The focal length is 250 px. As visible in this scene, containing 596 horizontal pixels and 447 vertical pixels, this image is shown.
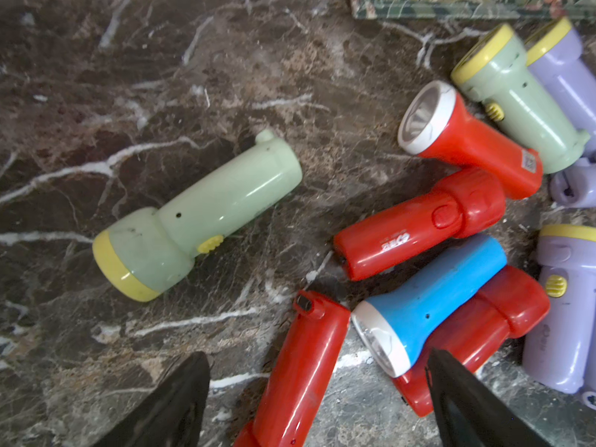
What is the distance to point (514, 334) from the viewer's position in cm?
16.7

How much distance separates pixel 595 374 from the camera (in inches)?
7.29

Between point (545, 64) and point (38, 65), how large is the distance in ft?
1.22

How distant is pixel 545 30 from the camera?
0.617ft

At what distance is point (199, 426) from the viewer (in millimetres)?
90

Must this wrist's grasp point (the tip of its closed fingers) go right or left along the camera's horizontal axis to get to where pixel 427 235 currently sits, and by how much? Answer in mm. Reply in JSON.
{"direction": "right", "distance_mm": 79}

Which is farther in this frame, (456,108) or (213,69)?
(213,69)

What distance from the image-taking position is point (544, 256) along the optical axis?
19.4cm

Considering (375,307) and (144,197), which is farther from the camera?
(144,197)

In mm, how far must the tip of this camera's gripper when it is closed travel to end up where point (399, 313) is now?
82

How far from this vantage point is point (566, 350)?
6.84 inches

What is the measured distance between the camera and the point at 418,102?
187mm

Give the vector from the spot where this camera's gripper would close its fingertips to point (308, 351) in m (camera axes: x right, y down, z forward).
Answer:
(-0.001, 0.024, 0.060)

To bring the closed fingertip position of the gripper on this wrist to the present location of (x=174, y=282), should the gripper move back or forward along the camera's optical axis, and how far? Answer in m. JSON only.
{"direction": "forward", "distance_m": 0.059}

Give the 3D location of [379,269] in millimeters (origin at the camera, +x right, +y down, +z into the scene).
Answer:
(56, 29, 165)

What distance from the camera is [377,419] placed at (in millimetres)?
188

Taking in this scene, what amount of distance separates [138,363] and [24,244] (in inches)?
3.93

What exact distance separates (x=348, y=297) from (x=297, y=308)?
4.7 centimetres

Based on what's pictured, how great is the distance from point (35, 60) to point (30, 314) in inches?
6.08

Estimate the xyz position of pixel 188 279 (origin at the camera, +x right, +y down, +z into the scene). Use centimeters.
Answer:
(-7.5, 3.6, 18.1)

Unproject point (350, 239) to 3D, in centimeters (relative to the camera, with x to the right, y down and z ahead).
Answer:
(3.5, 1.0, 16.3)

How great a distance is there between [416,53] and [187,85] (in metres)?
0.19

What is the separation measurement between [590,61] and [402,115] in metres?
0.23

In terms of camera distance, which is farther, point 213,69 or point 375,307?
point 213,69

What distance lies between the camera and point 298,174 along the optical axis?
0.542 ft
